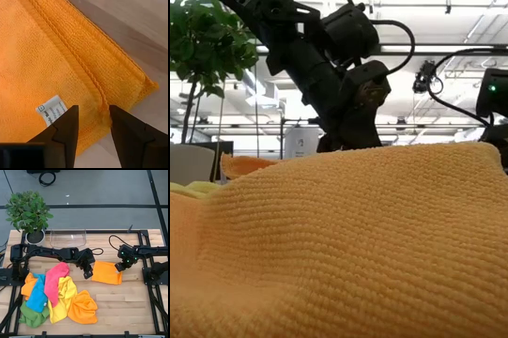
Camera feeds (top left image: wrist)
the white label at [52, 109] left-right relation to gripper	left
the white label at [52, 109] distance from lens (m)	0.131
